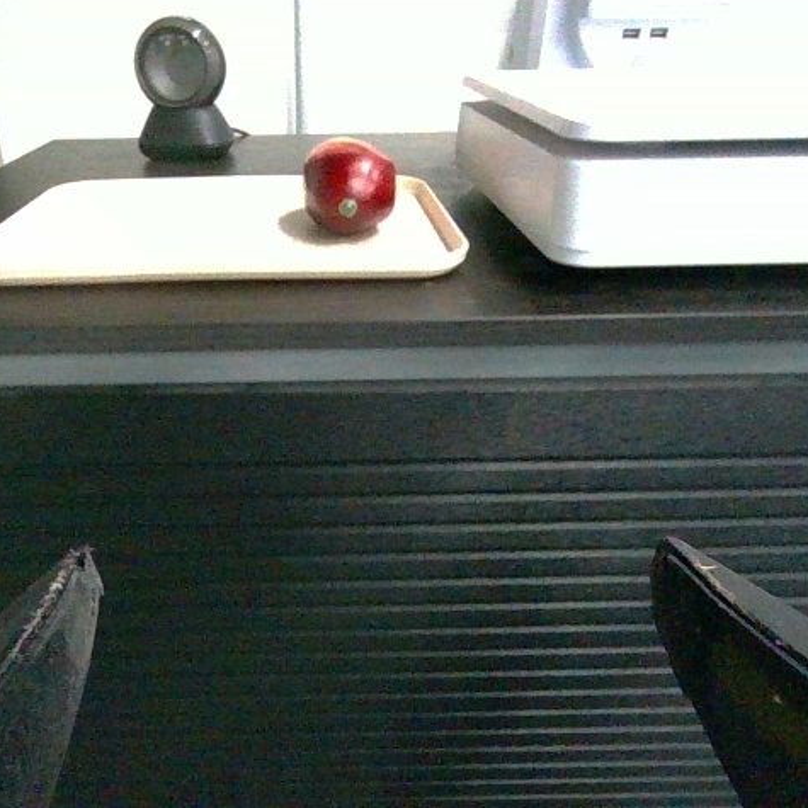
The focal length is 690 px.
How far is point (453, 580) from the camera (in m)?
0.420
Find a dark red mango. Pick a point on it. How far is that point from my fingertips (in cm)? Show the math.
Where the fingertips would meet: at (370, 570), depth ≈ 10.0 cm
Dark red mango: at (347, 187), depth ≈ 42.5 cm
Ahead = object depth - fingertip depth = 42.5 - 10.0 = 32.5 cm
Right of the fingertips ≈ 1.4 cm
Down from the fingertips ≈ -16.4 cm
Distance = sqrt(ahead^2 + right^2 + down^2) = sqrt(32.5^2 + 1.4^2 + (-16.4)^2) = 36.4 cm
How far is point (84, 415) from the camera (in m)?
0.366
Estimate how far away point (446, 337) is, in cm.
34.2
